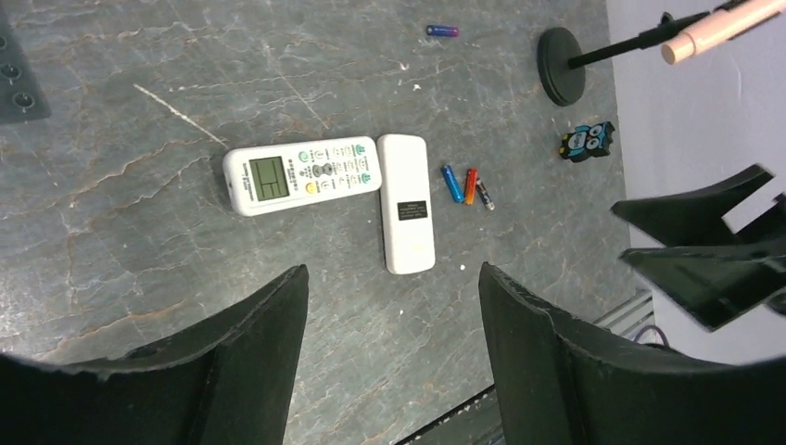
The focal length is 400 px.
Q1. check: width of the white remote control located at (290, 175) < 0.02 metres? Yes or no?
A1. No.

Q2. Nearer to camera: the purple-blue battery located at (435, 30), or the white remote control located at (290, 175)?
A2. The white remote control.

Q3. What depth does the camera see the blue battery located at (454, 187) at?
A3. 0.441 metres.

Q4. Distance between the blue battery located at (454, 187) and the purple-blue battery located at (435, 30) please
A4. 0.173 metres.

